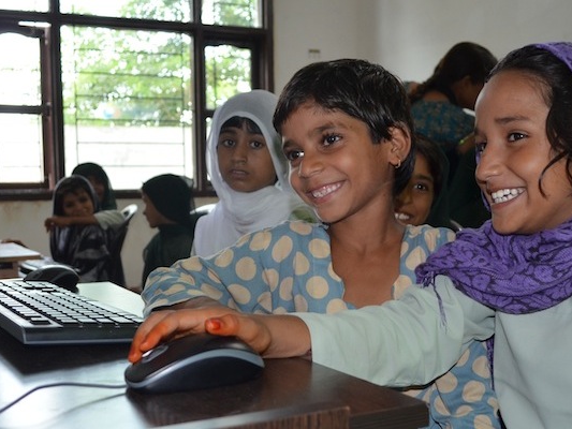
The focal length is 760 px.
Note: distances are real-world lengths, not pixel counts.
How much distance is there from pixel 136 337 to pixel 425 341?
0.43 meters

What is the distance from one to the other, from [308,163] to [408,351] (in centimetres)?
39

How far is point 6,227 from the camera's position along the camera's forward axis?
5.84 meters

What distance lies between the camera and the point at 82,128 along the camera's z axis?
6095mm

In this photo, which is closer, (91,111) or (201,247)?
(201,247)

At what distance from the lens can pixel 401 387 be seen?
107 centimetres

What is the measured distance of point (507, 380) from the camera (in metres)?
1.08

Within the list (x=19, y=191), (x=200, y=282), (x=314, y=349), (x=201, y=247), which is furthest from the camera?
(x=19, y=191)

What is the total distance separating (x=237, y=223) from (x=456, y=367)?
1.43 metres

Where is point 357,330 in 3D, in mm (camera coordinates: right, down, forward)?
(90, 145, 954)

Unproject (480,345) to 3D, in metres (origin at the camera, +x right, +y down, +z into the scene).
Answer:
(0.30, 0.21, 1.20)

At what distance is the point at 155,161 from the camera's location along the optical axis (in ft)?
21.0

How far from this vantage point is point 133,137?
6329mm

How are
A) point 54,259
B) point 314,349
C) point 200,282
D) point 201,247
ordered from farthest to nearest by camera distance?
point 54,259
point 201,247
point 200,282
point 314,349

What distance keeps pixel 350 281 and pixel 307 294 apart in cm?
8

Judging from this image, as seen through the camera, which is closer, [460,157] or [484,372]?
[484,372]

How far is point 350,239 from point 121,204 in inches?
203

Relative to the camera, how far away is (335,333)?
36.3 inches

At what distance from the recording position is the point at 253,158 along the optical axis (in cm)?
244

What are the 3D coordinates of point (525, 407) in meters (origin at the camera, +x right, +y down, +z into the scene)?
(0.32, 0.26, 1.03)

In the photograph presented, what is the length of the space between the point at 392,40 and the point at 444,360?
583 cm

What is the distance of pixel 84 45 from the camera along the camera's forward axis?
6.03 meters

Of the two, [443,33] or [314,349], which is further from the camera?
[443,33]
